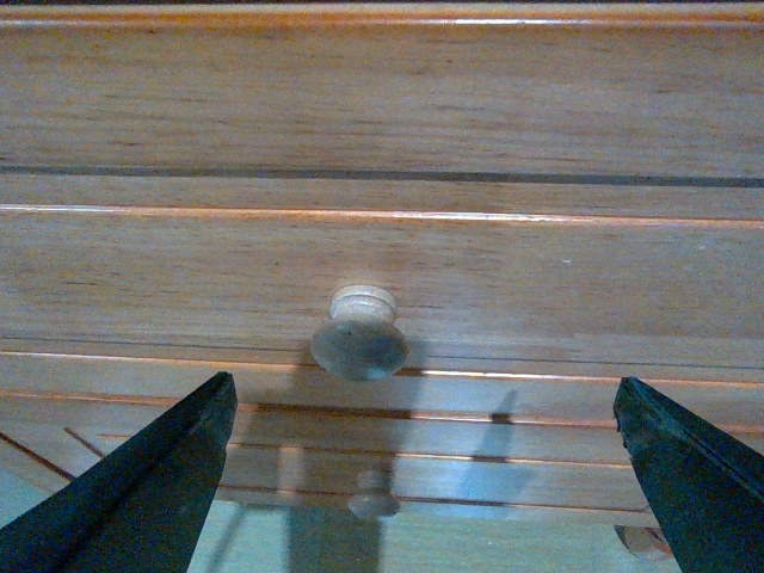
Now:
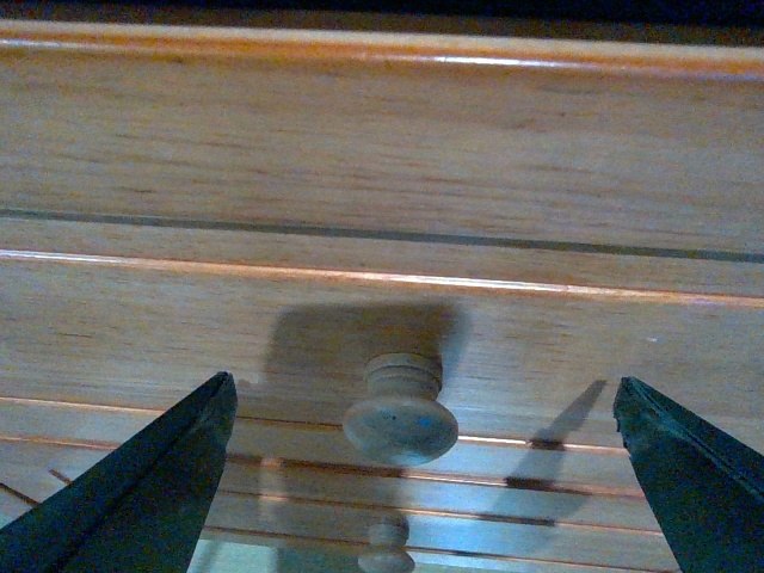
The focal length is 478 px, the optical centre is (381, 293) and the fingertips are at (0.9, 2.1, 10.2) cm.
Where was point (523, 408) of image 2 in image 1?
[472, 336]
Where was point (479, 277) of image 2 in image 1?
[411, 209]
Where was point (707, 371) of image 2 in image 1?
[620, 290]
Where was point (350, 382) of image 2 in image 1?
[322, 317]
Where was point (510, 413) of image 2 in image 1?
[462, 342]
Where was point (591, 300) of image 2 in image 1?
[508, 226]
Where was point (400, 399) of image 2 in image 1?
[356, 319]
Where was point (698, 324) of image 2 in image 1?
[601, 244]
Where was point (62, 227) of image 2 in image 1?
[66, 181]
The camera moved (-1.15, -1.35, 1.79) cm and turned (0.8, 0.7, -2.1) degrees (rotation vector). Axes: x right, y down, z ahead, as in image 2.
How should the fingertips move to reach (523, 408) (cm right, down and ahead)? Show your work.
Match in image 1: (472, 336)
Lens distortion: small
Without the rotation = (472, 336) rotated by (-0.8, -0.7, 2.1) degrees = (464, 346)
Disparity in y = 346 - 408 = -62 px
Pixels from centre = 346 - 293 = 53 px
Depth = (focal length * move down - pixels from centre * move ahead) / disparity = (478 * (-1.35) - 53 * 1.79) / (-62) = (-645.3 - 94.87) / (-62) = -740.17 / (-62) = 11.9 cm
Right of the camera = (x - centre x) * depth / focal length = (523 - 381) * 11.9 / 478 = 3.5 cm
Down from the camera = (y - centre y) * depth / focal length = (408 - 293) * 11.9 / 478 = 2.9 cm
Offset = (right, down, depth) - fingertips = (3.5, 2.9, 11.9) - (0.9, 2.1, 10.2) = (2.6, 0.8, 1.7) cm
Between the fingers? maybe
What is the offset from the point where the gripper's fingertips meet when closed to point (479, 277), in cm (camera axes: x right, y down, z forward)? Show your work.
Match in image 1: (411, 209)
Lens distortion: small
Without the rotation = (411, 209) rotated by (-0.8, -0.7, 2.1) degrees = (408, 217)
Disparity in x = 408 - 479 = -71 px
Pixels from centre = 408 - 381 = 27 px
Depth = (focal length * move right - pixels from centre * move ahead) / disparity = (478 * (-1.15) - 27 * 1.79) / (-71) = (-549.7 - 48.33) / (-71) = -598.03 / (-71) = 8.4 cm
Right of the camera = (x - centre x) * depth / focal length = (479 - 381) * 8.4 / 478 = 1.7 cm
Down from the camera = (y - centre y) * depth / focal length = (277 - 293) * 8.4 / 478 = -0.3 cm
Offset = (right, down, depth) - fingertips = (1.7, -0.3, 8.4) - (0.9, 2.1, 10.2) = (0.8, -2.4, -1.8) cm
Between the fingers? no
